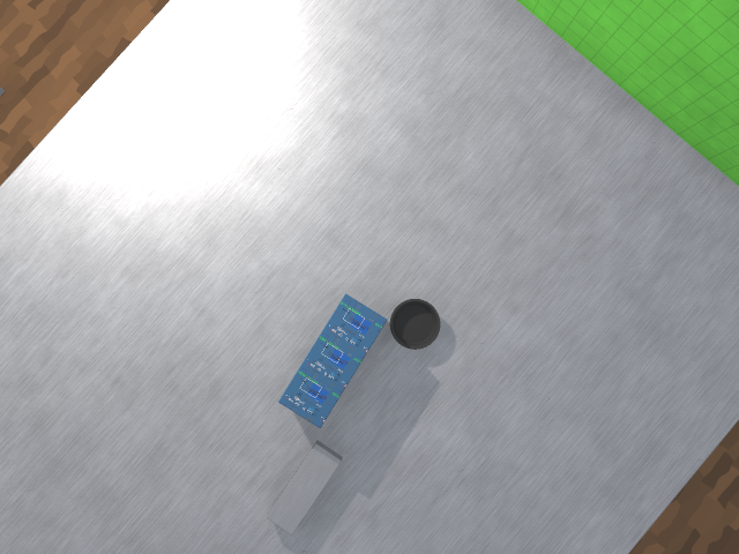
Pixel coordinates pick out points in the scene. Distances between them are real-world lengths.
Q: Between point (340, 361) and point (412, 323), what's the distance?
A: Approx. 12.3 centimeters
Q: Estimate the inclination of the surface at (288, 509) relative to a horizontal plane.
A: Approx. 0°
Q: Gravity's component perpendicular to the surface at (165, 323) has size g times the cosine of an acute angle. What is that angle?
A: Approx. 0°
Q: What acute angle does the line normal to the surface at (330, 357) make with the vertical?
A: Approx. 0°
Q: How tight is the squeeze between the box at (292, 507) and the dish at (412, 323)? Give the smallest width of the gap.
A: Approx. 16.9 centimeters
